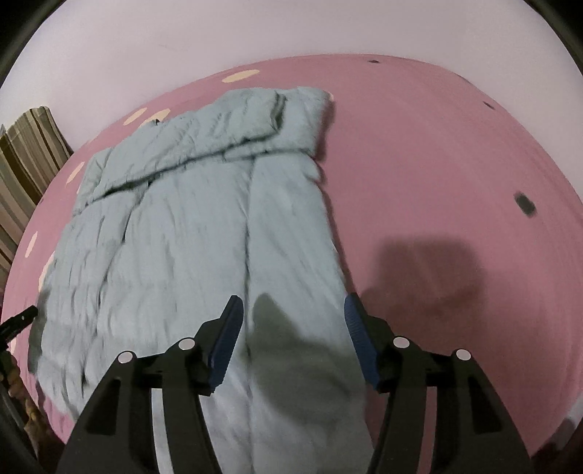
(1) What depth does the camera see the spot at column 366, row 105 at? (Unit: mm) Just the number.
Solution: 296
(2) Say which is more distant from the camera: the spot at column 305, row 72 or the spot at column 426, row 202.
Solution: spot at column 305, row 72
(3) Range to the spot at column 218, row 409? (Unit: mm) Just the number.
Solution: 102
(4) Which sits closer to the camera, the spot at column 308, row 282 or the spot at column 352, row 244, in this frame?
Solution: spot at column 308, row 282
